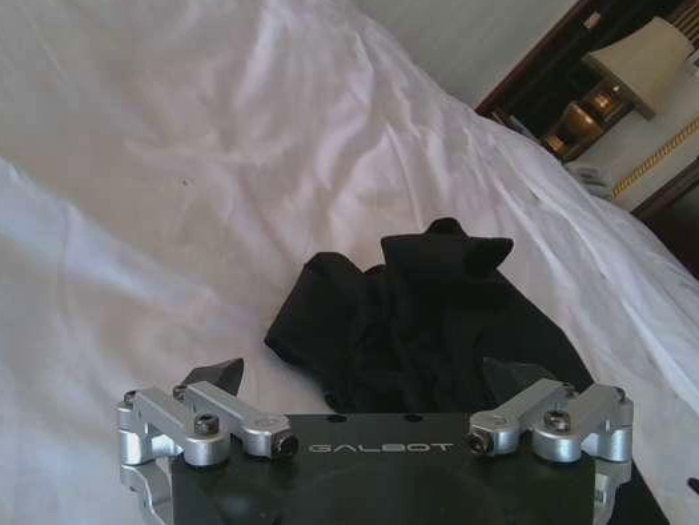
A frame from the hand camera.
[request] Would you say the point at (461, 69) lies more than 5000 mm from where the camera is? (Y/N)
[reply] N
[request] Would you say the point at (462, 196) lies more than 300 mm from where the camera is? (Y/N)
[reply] Y
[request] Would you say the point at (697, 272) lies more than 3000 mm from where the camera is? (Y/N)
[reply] N
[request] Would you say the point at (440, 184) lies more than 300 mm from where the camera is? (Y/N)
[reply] Y
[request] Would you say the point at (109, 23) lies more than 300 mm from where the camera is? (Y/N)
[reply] Y
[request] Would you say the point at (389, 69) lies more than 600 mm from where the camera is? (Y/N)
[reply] Y
